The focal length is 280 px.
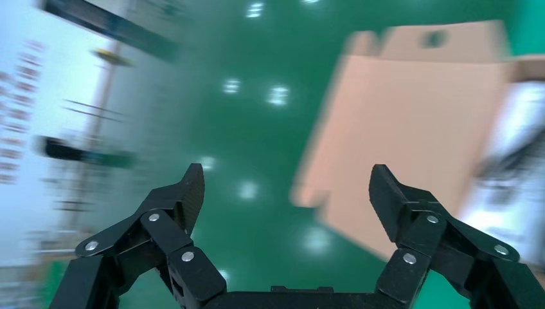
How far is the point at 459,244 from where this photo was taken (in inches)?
4.15

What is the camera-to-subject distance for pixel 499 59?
1.027 ft

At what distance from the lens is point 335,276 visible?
1.368 feet

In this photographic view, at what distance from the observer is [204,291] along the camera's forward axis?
0.076 m

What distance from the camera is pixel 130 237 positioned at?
0.345ft

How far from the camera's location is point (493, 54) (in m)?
0.317

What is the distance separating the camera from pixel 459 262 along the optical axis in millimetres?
102

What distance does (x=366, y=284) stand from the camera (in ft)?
1.249

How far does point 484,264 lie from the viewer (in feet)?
0.311
